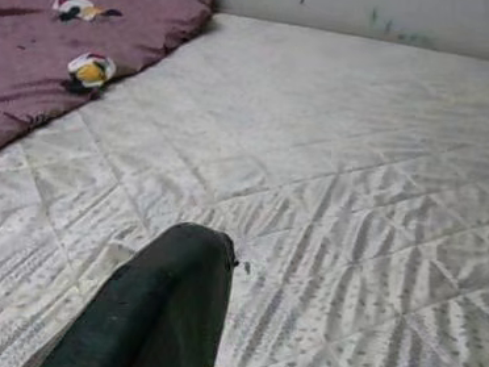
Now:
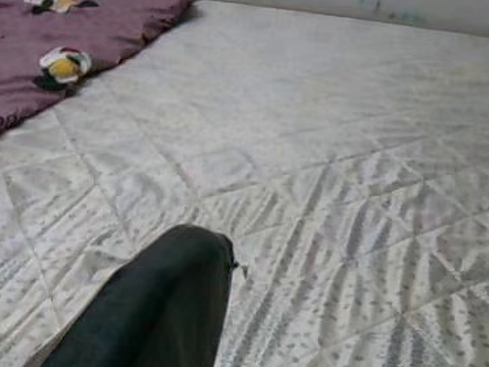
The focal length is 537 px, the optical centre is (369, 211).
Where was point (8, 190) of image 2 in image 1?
[37, 184]
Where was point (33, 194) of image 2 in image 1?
[60, 189]
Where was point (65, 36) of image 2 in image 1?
[90, 42]
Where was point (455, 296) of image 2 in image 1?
[452, 302]
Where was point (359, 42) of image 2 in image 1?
[369, 61]
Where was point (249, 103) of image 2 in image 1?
[263, 113]
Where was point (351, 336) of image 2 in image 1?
[355, 332]
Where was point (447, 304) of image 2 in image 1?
[444, 308]
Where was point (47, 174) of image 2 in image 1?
[74, 171]
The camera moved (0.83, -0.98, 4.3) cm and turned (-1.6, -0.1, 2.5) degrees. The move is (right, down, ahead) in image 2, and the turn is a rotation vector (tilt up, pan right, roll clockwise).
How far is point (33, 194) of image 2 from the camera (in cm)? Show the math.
In image 1: (60, 189)
Lens distortion: small
With the camera's turn undone = (60, 189) rotated by (1.6, 0.1, -2.5) degrees = (60, 187)
Shift in x = 60 - 33 = 27 px
Pixels from centre = 60 - 369 = -309 px
Depth = (focal length · move right - pixels from centre · move ahead) / shift = (537 · 0.83 - (-309) · 4.3) / 27 = (445.71 - (-1328.7)) / 27 = 1774.41 / 27 = 65.7 cm
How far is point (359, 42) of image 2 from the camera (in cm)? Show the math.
In image 1: (369, 61)
Lens distortion: small
With the camera's turn undone = (369, 61) rotated by (1.6, 0.1, -2.5) degrees = (363, 45)
Shift in x = 363 - 359 = 4 px, too small to triangulate
Estimated depth ≈ 113.3 cm
